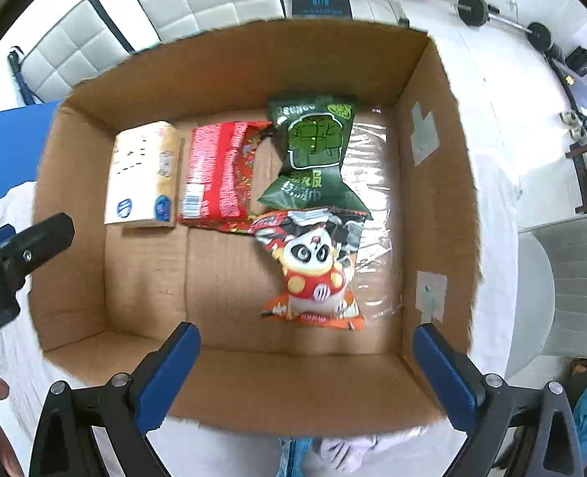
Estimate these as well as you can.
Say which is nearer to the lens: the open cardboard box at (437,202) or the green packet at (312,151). open cardboard box
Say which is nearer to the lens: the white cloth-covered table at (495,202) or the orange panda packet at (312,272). orange panda packet
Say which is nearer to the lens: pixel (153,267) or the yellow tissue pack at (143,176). yellow tissue pack at (143,176)
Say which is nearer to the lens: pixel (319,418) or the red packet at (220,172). pixel (319,418)
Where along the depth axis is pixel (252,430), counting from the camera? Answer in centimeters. 11.5
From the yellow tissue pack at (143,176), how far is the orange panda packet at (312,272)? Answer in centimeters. 16.6
